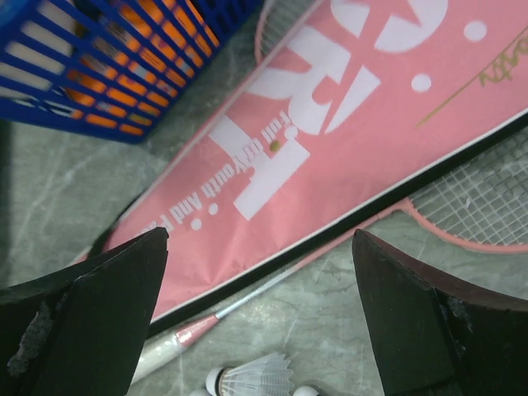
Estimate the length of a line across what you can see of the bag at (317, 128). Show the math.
Real size ≈ 17.2 cm
Opposite edges: (273, 51), (362, 205)
Size in pixels = sqrt((362 - 273)^2 + (205 - 51)^2) = 178 px
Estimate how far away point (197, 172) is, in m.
0.33
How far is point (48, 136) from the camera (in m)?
0.43
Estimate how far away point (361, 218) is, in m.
0.28
